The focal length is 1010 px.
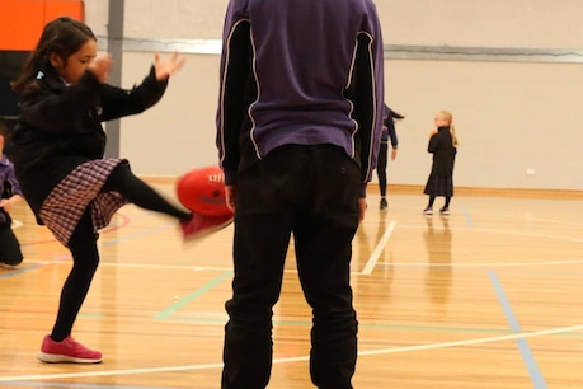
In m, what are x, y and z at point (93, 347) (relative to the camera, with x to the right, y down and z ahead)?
(-0.86, 0.67, 4.50)

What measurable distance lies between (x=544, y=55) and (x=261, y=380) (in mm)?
15558

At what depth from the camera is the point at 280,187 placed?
279cm

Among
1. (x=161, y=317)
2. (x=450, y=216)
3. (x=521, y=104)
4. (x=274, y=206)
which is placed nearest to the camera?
(x=274, y=206)

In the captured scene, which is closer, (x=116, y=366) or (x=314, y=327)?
(x=314, y=327)

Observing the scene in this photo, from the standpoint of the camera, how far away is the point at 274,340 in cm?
471

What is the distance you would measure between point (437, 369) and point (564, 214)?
10054 mm

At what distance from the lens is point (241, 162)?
2.88 metres

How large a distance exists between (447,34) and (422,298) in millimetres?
12315

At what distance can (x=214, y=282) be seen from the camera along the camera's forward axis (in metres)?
6.63

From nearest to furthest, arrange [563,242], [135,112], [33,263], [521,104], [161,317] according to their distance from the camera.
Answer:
[135,112] → [161,317] → [33,263] → [563,242] → [521,104]

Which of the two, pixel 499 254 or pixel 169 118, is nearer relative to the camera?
pixel 499 254

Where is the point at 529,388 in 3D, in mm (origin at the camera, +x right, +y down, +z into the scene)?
(904, 737, 3857)

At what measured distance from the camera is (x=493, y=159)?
17920mm

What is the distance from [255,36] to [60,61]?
1.38 metres

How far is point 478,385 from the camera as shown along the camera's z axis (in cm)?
388

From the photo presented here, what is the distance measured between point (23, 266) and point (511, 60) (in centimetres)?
1226

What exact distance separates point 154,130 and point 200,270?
11.5 meters

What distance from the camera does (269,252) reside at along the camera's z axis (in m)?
2.86

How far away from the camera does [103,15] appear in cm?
1858

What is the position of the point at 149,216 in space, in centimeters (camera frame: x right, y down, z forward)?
(-167, 26, 1202)

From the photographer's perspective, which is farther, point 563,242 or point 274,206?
point 563,242

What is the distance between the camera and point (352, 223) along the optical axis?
287 cm
